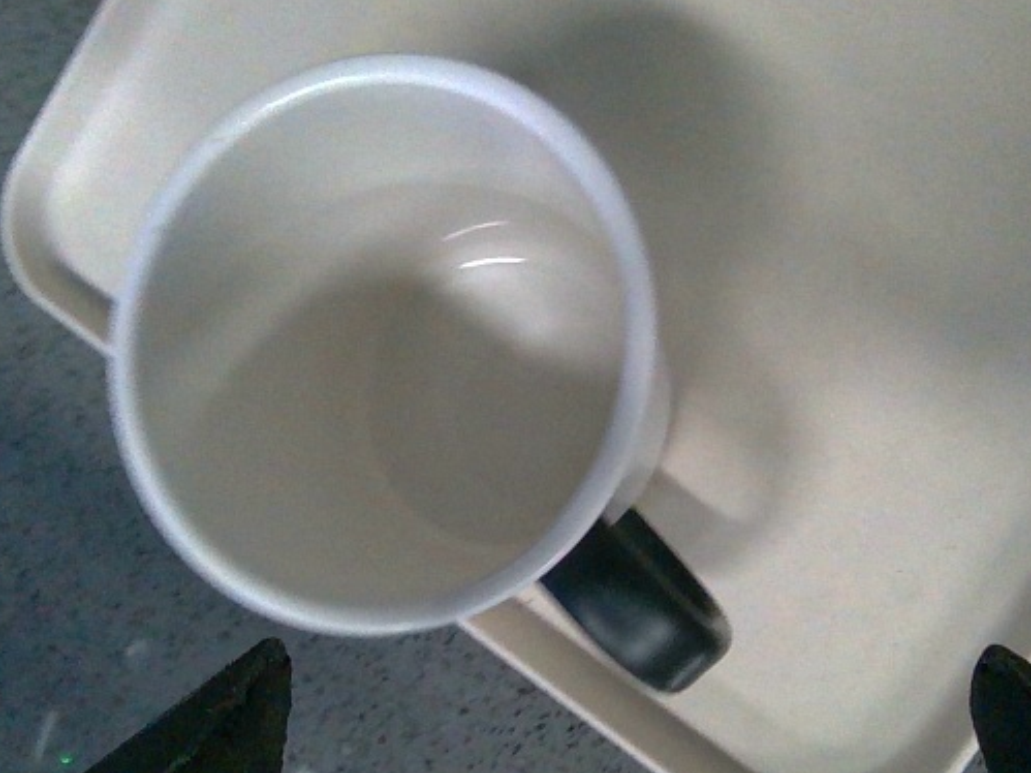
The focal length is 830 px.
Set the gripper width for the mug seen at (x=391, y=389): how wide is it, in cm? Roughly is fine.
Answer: Approximately 9 cm.
